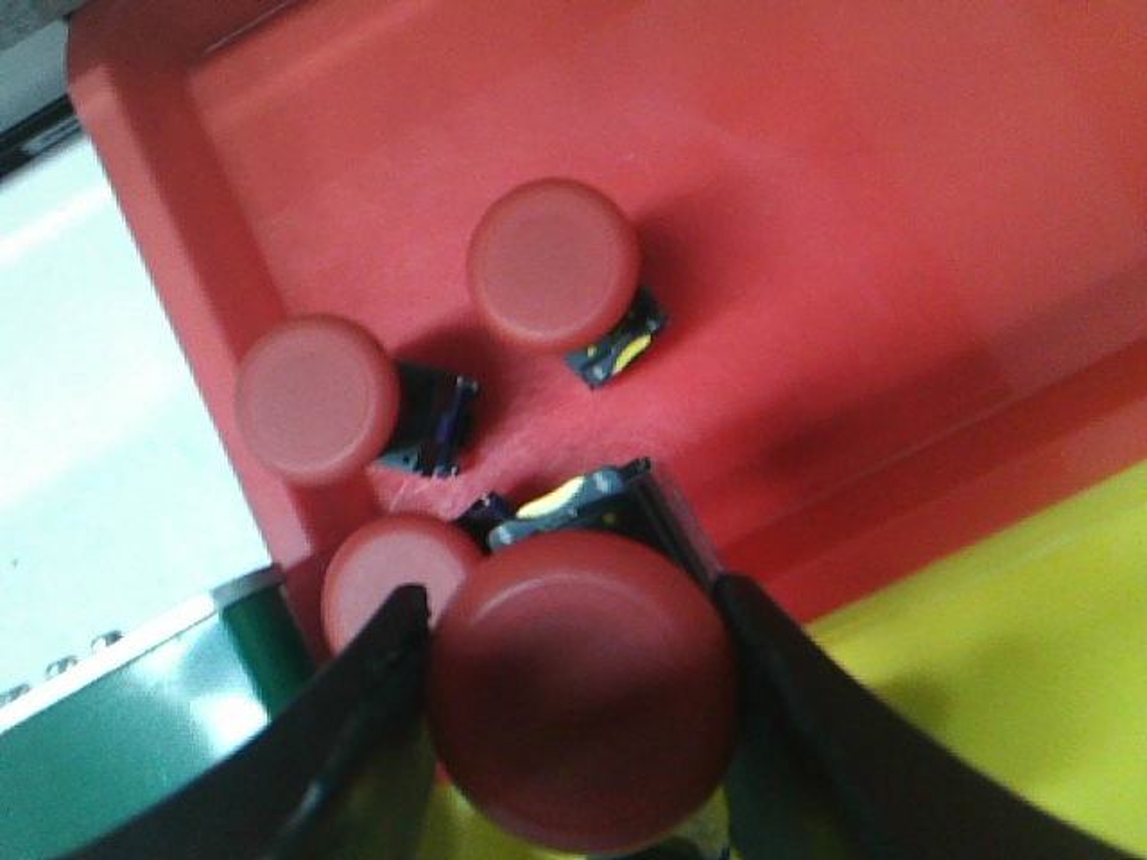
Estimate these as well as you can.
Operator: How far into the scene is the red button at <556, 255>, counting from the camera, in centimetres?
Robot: The depth is 19.0 cm.
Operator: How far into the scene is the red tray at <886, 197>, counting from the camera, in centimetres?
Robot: The depth is 25.3 cm.
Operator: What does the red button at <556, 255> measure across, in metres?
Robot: About 0.037 m, judging by the image.
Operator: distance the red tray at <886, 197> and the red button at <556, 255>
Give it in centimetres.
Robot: About 11.6 cm apart.
